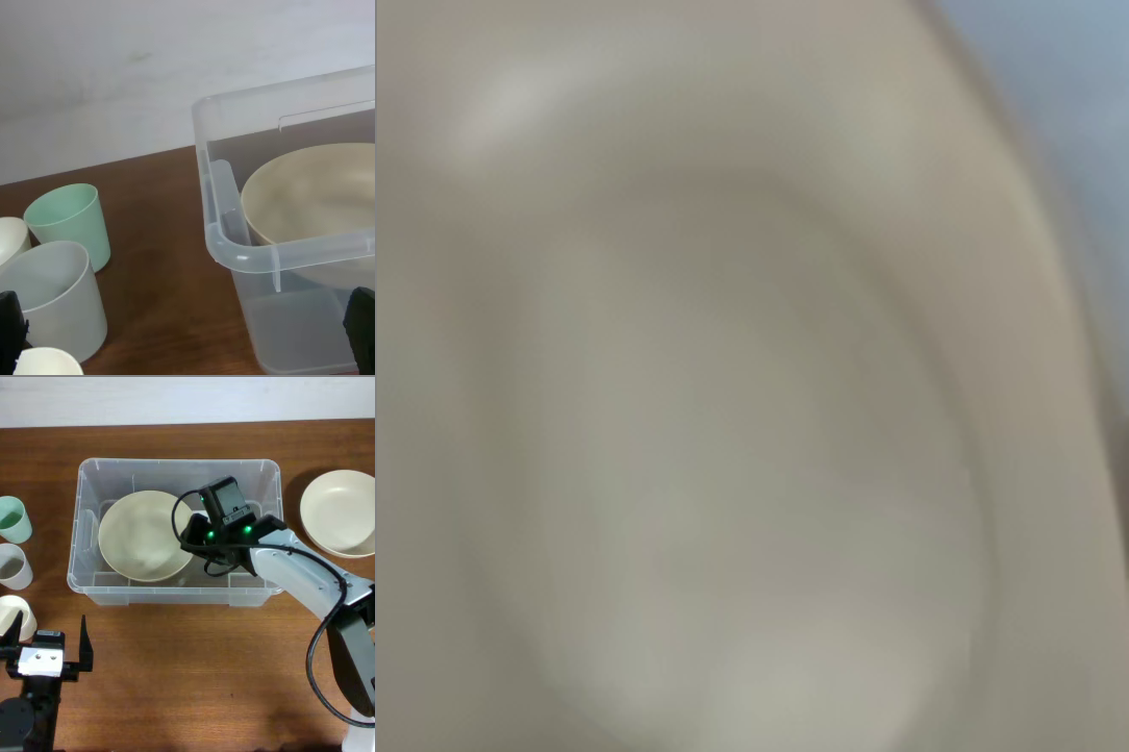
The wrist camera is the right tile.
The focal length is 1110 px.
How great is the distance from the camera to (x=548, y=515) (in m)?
0.210

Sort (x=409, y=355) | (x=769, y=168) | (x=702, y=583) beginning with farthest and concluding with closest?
1. (x=409, y=355)
2. (x=702, y=583)
3. (x=769, y=168)

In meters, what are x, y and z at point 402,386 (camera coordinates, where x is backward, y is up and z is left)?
(-0.218, -0.002, 0.063)

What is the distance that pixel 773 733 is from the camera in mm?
181

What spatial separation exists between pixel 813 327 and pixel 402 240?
0.083 meters

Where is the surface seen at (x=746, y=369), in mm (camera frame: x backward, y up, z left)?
(-181, 1, 0)

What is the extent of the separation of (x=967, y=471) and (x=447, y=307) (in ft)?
0.347

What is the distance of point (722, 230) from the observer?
0.587 feet

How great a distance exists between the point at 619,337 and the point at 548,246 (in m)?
0.021

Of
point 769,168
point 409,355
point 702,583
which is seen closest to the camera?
point 769,168

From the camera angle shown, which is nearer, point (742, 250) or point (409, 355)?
point (742, 250)

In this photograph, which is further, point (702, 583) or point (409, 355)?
point (409, 355)

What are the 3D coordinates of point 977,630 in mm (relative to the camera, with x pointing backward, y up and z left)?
(-155, -37, -32)

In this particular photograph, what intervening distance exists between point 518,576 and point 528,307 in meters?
0.050

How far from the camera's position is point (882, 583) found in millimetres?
166

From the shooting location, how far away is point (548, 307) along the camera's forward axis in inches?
8.07

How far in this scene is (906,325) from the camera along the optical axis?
158 millimetres

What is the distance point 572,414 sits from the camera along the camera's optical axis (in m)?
0.205

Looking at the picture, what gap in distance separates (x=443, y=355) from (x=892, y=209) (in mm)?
99

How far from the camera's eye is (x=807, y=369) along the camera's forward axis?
0.173 m

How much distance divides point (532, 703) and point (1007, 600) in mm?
102

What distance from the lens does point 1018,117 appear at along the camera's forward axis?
15.9cm
